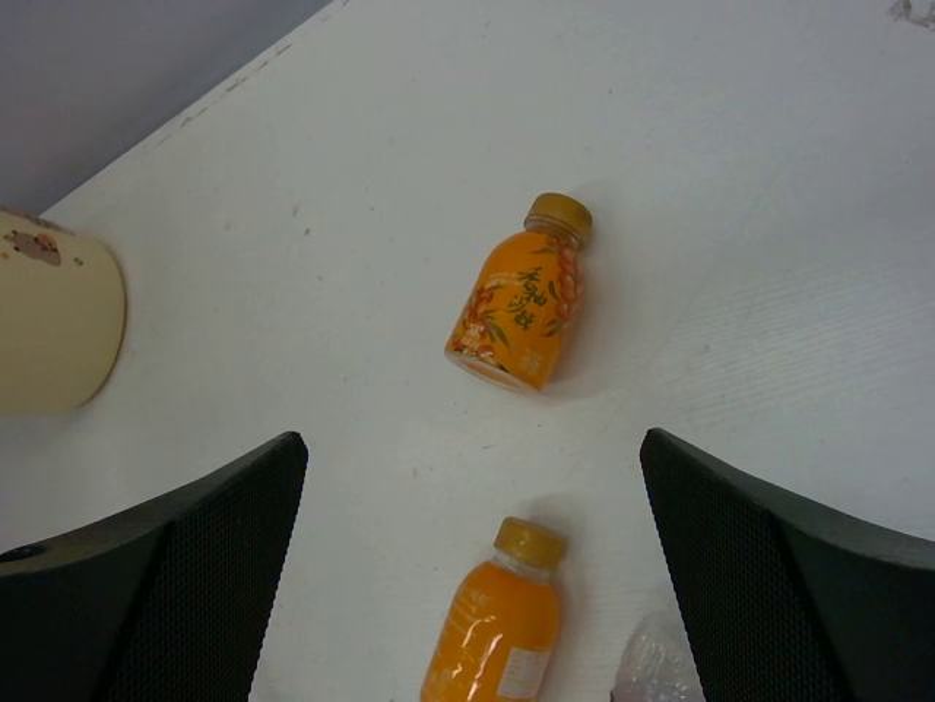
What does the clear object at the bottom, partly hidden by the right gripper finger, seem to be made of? Clear plastic
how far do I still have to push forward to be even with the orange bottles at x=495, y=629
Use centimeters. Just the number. 0.5
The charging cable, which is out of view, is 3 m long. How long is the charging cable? The charging cable is 3 m long.
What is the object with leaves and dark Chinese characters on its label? It is a small drink bottle with an orange label and cap.
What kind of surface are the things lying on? A scuffed white surface
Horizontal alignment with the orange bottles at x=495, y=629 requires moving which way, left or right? right
